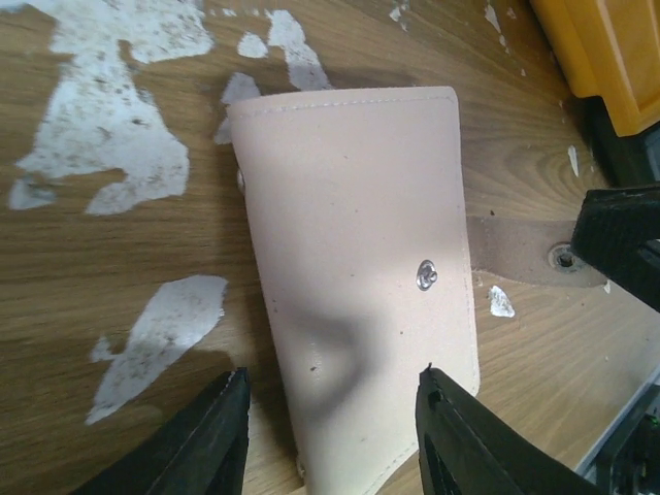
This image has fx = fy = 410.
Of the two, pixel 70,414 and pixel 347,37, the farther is pixel 347,37.
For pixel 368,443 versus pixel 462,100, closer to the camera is pixel 368,443.
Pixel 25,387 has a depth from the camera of 7.0 centimeters.
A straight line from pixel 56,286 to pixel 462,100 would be 14.8 centimeters long.
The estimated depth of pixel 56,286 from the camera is 7.2 centimeters.
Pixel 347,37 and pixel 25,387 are 11.3 centimeters apart.
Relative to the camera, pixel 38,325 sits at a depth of 7.1 centimeters.
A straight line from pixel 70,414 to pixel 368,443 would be 6.9 centimeters long.
